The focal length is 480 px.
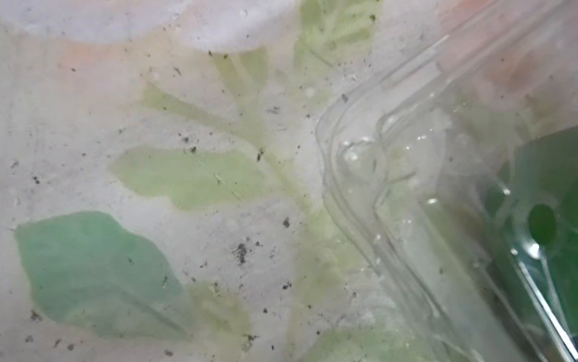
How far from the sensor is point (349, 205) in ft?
0.521

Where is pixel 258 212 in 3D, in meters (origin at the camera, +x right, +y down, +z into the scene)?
(-0.009, 0.009, 0.151)

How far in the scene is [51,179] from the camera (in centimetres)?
14.0

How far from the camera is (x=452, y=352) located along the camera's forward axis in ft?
0.512

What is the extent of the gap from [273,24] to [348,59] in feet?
0.091

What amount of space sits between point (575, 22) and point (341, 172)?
12.2 cm

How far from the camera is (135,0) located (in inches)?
6.17

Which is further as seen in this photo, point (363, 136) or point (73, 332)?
point (363, 136)

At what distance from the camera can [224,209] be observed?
14.9 centimetres

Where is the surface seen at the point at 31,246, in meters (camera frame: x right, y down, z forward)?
(-0.070, 0.017, 0.135)

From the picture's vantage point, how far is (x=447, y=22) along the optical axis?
0.600ft

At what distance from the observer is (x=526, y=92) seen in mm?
185

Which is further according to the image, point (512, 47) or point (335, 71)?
point (512, 47)

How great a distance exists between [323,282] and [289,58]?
0.070 metres

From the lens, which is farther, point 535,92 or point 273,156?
point 535,92

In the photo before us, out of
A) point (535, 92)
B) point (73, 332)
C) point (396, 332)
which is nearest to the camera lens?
point (73, 332)

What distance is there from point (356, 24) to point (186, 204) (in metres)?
0.084

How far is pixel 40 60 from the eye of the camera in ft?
0.480

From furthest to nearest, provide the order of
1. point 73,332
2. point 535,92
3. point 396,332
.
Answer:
point 535,92
point 396,332
point 73,332

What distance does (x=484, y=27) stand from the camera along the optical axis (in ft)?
0.611

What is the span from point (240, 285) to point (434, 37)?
0.110 m

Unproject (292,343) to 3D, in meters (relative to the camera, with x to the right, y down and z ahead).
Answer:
(0.001, 0.046, 0.145)

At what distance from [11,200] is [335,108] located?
0.328ft
